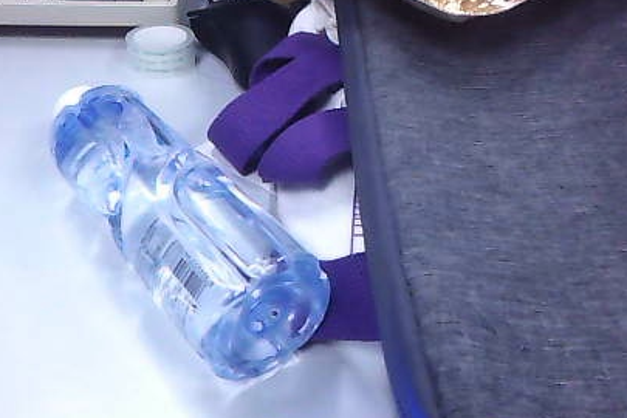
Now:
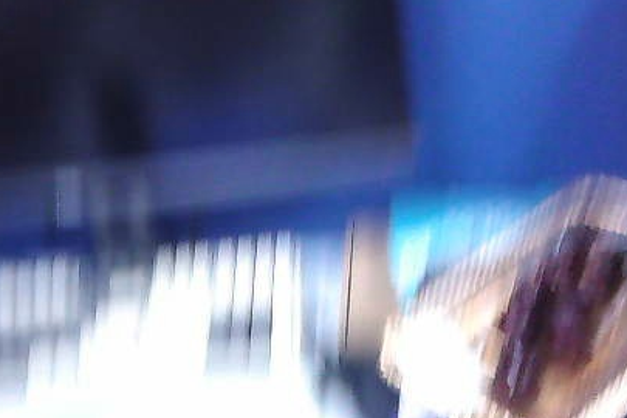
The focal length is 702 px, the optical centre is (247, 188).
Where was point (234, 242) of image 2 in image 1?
out of view
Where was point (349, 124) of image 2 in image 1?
out of view
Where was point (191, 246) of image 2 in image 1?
out of view
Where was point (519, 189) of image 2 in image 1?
out of view
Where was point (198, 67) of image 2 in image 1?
out of view
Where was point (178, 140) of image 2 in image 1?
out of view
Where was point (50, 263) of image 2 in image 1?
out of view
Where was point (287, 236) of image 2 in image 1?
out of view
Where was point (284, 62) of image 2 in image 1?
out of view
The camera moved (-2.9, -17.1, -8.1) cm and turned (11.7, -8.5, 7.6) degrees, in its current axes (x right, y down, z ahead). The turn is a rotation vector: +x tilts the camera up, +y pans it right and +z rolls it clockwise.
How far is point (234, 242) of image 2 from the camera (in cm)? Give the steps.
Same point in image 1: out of view, so can't triangulate
Depth by eye ≈ 78.8 cm
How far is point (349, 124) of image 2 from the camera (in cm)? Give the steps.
Same point in image 1: out of view, so can't triangulate
Depth by eye ≈ 57.2 cm
